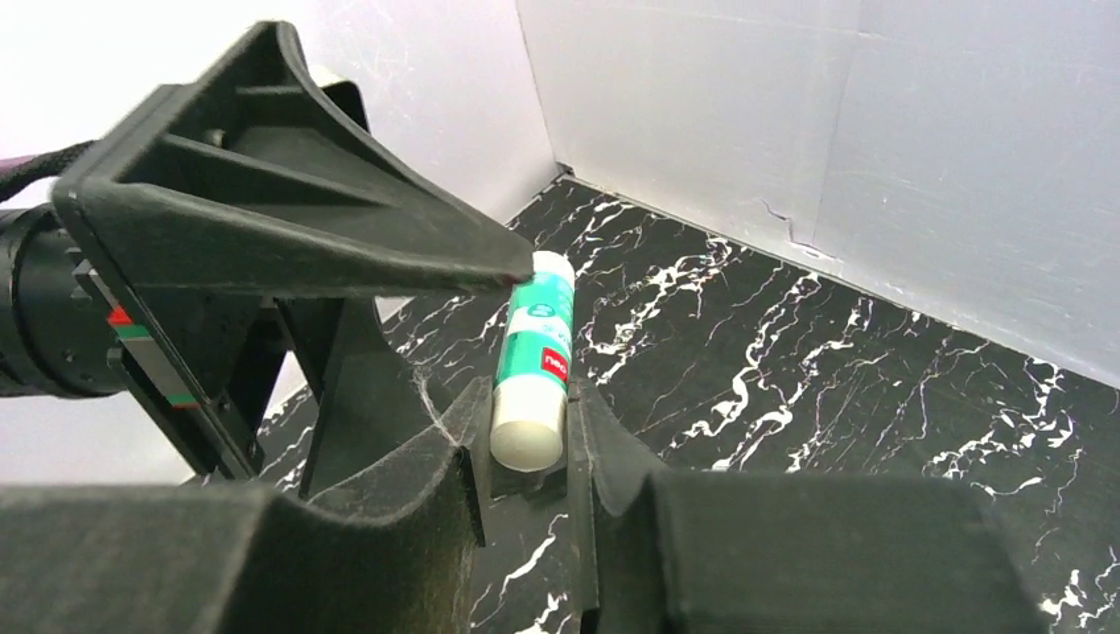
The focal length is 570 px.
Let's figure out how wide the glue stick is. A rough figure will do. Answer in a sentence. Measured across, the glue stick comes to 18 millimetres.
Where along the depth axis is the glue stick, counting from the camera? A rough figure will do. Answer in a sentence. The range from the camera to the glue stick is 141 millimetres.
